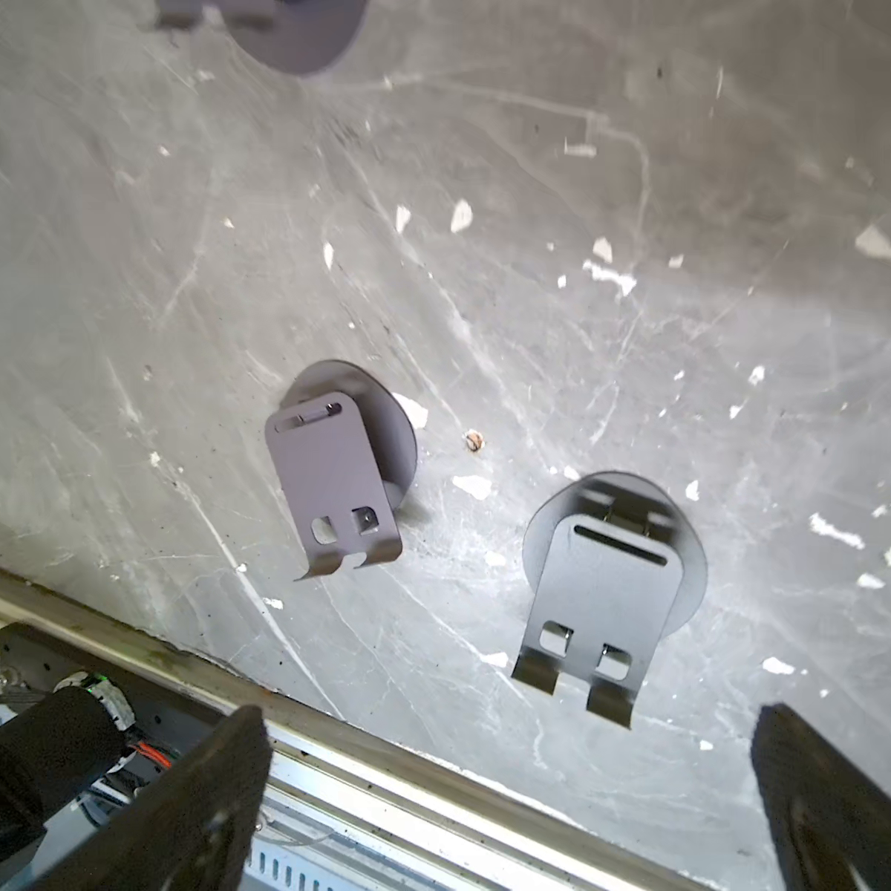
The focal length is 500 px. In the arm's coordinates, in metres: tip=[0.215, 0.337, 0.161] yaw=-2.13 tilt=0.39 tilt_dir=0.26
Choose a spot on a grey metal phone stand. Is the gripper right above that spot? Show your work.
Grey metal phone stand: pixel (612, 552)
Going straight down, the gripper lands at: (596, 498)
Gap right in the image ≈ 0.010 m
Gap up in the image ≈ -0.016 m
Image right, in the arm's axes = (cos(yaw), sin(yaw)) = (cos(-2.13), sin(-2.13)) = (-0.531, -0.848)
Image up, in the arm's axes = (-sin(yaw), cos(yaw)) = (0.848, -0.531)
Move = gap right × image right + gap up × image up = 0.010 × (-0.531, -0.848) + (-0.016) × (0.848, -0.531) = (-0.019, 0.000) m
Target = tip + move = (0.215, 0.337) + (-0.019, 0.000) = (0.196, 0.337) m
Distance to move = √((-0.019)² + 0.000²) = 0.019 m
Lined up (within 0.02 m)? 0.019 < 0.02, so yes
